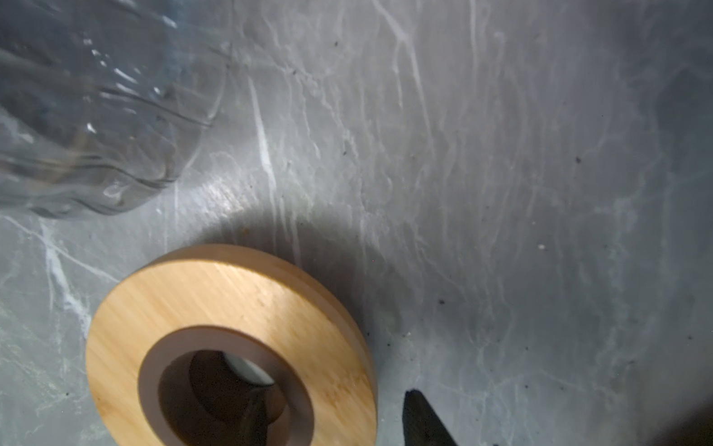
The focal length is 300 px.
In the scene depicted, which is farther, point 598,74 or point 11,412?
point 11,412

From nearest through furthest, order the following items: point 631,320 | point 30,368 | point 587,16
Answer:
point 587,16 → point 631,320 → point 30,368

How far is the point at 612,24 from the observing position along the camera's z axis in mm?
83

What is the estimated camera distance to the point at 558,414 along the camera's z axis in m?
0.117

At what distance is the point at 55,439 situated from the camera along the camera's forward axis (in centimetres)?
14.9

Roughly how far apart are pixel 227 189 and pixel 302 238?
0.099 ft

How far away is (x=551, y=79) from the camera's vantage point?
3.45 inches

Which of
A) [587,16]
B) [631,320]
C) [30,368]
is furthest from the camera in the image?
[30,368]

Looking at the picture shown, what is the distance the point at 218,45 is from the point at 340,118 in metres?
0.042

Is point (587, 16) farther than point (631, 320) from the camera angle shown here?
No

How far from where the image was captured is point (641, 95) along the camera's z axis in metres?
0.087

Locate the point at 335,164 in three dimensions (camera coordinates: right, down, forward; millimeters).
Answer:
(-7, -18, 98)

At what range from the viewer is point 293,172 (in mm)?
100

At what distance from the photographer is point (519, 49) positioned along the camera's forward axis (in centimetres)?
8.6

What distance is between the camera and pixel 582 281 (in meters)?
0.103

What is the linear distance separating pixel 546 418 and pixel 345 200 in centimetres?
10.9

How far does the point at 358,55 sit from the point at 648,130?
0.272 feet

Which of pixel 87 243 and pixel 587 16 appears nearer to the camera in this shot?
pixel 587 16

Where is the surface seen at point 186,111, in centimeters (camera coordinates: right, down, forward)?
(-5.5, -3.3, 9.6)

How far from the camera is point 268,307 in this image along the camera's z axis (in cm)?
8.5

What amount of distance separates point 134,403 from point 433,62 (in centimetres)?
14.0

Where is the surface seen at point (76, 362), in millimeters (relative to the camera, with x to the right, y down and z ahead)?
(-130, 61, 132)

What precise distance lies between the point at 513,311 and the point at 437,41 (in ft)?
0.277
